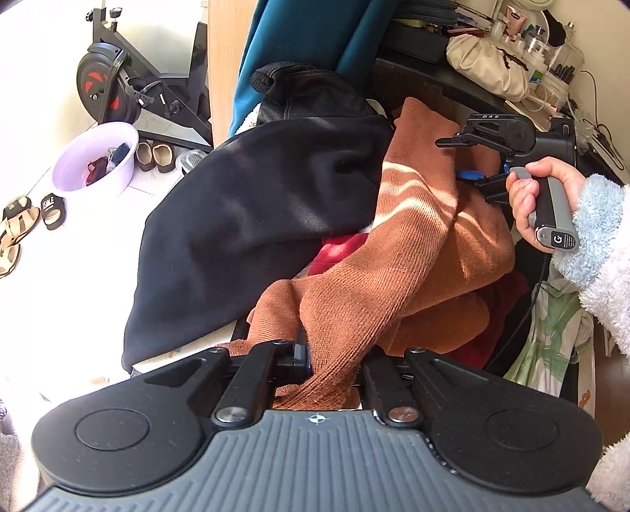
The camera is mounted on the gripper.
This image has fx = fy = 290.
I'm wondering how far pixel 145,100 is from pixel 420,384. Give it in cm. A rough figure will do. Return JSON. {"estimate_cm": 101}
Find the depth of pixel 267,377. Give it in cm. A rough figure will do. Return JSON. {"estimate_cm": 8}
I'd like the distance from the camera to pixel 420,384. Give it in cm. A rough figure will do. Return JSON. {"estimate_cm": 8}
how far pixel 236,217 from pixel 134,454
Give it in cm. A rough figure will do. Return JSON. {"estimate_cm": 30}
Can you tell how far pixel 561,330 is from the camera, in cm? A rough figure will do. Return JSON. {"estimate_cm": 39}
Compare the depth of pixel 134,454 and pixel 145,100; which is closer to the camera? Return JSON. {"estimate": "pixel 134,454"}
